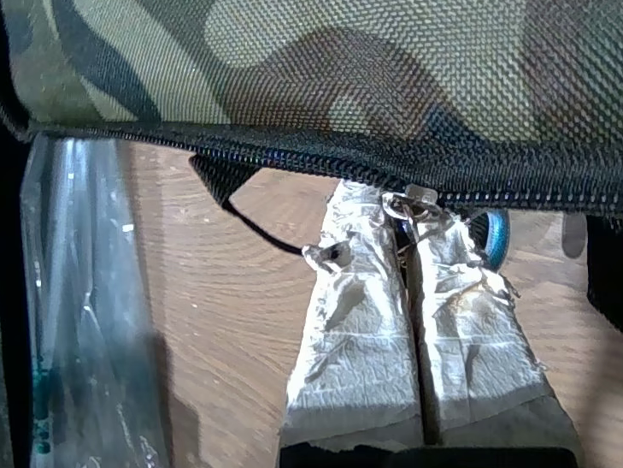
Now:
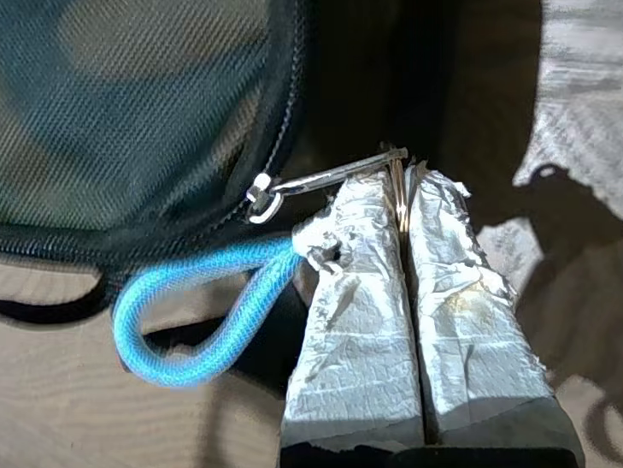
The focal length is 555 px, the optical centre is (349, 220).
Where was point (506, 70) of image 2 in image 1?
out of view
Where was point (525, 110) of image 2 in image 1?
out of view
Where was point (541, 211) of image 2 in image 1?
out of view
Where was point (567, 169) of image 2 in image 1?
out of view
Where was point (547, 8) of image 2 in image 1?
out of view
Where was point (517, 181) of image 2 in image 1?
out of view
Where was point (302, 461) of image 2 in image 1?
on the gripper
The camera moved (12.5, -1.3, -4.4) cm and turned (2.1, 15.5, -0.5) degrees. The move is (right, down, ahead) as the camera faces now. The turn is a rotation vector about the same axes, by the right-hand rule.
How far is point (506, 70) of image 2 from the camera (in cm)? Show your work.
Same point in image 1: out of view, so can't triangulate
Estimated depth ≈ 24.3 cm
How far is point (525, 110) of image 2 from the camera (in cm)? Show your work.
Same point in image 1: out of view, so can't triangulate
Estimated depth ≈ 24.2 cm
